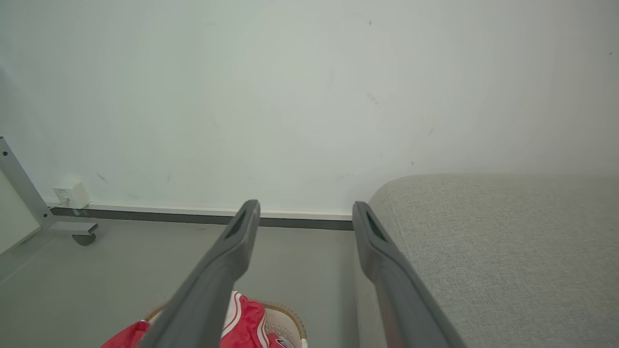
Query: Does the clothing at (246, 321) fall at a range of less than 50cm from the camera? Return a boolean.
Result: true
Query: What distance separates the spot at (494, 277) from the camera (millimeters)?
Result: 230mm
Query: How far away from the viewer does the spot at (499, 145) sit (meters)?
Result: 0.617m
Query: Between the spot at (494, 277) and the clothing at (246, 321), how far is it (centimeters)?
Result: 37.8cm
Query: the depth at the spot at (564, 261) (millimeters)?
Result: 225mm
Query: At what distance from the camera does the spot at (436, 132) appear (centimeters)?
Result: 61.8cm
